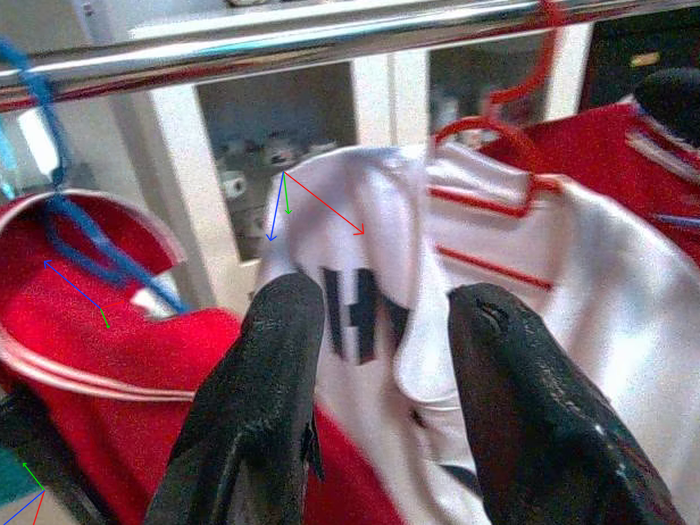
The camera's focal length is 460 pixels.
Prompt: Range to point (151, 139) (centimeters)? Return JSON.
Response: {"result_cm": 71.5}

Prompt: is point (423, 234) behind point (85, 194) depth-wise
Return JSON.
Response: {"result": true}

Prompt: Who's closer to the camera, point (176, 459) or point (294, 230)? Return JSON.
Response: {"result": "point (176, 459)"}

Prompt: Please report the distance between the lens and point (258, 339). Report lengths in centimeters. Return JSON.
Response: {"result_cm": 7.4}

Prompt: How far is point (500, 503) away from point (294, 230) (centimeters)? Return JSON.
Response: {"result_cm": 33.7}

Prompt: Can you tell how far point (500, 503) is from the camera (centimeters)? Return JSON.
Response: {"result_cm": 7.3}

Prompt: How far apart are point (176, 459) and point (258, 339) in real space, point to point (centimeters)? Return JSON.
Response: {"result_cm": 2.1}

